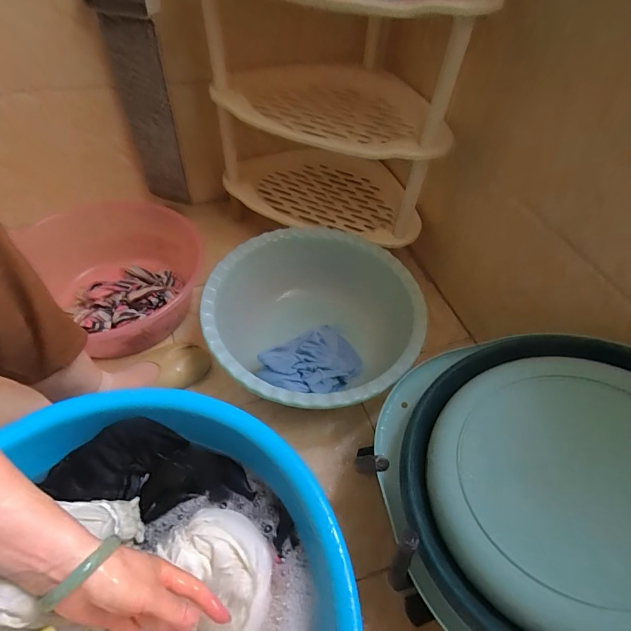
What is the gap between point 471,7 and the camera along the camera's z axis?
0.506 metres

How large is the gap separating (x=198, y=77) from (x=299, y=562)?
2.771ft

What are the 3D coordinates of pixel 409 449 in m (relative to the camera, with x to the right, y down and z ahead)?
(0.112, 0.160, 0.449)

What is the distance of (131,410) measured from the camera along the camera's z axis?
47.5cm

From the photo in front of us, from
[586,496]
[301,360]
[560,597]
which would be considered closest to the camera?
[560,597]

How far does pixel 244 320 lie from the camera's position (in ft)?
2.450

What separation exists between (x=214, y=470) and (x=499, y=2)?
73.7cm

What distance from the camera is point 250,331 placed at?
0.751m

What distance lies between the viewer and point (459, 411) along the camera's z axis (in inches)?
17.67

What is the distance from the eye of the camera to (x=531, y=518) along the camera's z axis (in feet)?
1.207

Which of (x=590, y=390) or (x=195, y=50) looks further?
(x=195, y=50)

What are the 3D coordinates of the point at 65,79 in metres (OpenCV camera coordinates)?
(-0.472, -0.445, 0.710)

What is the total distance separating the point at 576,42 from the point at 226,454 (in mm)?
879

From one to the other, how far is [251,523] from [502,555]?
0.892 ft

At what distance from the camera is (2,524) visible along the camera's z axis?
28.5 cm

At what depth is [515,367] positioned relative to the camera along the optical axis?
1.516 ft

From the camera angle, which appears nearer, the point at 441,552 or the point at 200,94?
the point at 441,552

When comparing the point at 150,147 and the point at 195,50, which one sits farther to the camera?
the point at 150,147

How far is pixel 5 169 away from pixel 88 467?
661 millimetres

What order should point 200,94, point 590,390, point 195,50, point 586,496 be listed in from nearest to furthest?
point 586,496 → point 590,390 → point 195,50 → point 200,94

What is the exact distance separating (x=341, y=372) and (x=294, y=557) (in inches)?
11.35

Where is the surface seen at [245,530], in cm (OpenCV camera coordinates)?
(-8.3, 25.1, 44.1)

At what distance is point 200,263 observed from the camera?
2.615 ft
